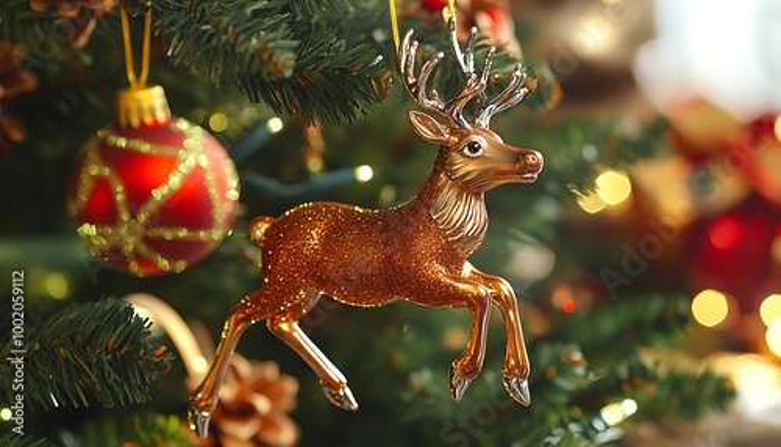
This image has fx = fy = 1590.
Q: Please tell me the depth of the reindeer ornament at column 397, row 246 as seen from the camera.
A: 503 millimeters
Q: Depth estimate for the spot at column 378, row 221, please.
A: 507 millimeters
Q: depth from camera for the gold ornament cap
A: 561 millimeters
